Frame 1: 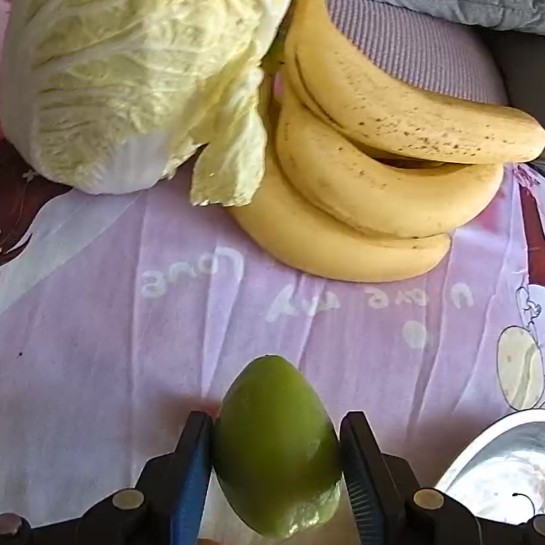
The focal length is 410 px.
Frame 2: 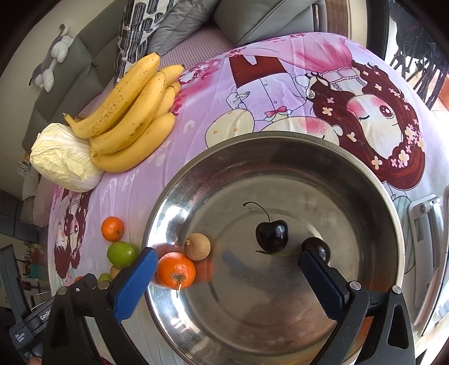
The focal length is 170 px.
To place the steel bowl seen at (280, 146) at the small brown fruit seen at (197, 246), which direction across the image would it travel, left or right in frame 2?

Left

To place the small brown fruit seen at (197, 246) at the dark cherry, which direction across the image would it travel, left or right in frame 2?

Right

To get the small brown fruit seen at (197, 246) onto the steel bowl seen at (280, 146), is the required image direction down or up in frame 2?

Up

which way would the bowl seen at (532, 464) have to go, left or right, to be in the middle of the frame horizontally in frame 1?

Left

